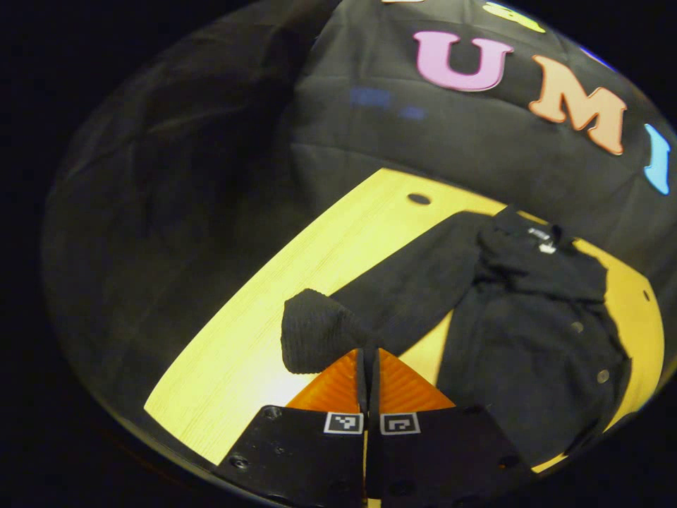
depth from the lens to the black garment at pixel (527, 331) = 0.166 metres.
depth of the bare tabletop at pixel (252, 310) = 0.219 metres.
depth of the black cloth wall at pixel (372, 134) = 0.635 metres.
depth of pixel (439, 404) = 0.066 metres.
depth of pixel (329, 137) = 0.700 metres.
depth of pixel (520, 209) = 0.494 metres.
